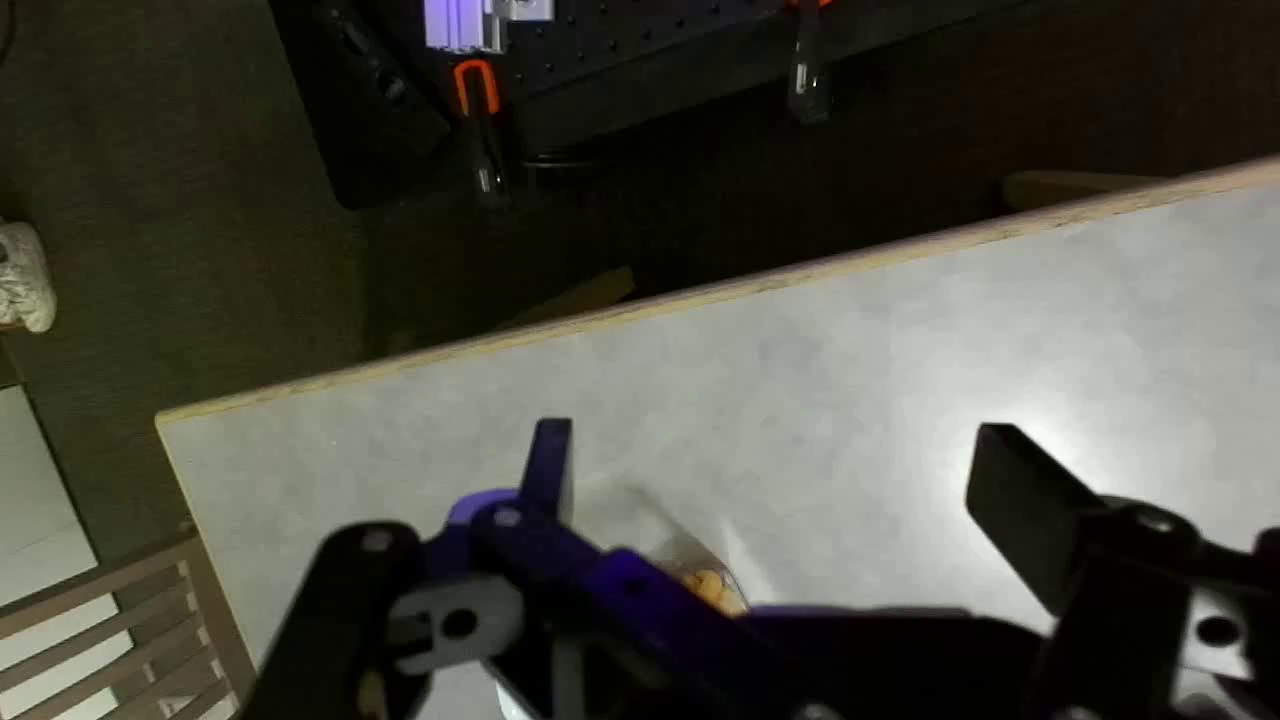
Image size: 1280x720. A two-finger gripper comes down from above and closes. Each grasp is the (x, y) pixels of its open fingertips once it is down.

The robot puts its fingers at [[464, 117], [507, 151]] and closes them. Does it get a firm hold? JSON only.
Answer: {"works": false, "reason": "too_narrow"}

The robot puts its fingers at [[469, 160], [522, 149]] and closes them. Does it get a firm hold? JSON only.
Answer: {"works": true}

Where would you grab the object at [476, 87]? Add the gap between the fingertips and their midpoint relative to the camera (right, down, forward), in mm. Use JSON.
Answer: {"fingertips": [[461, 139], [510, 129]], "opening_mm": 44, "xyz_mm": [-123, -180, 576]}

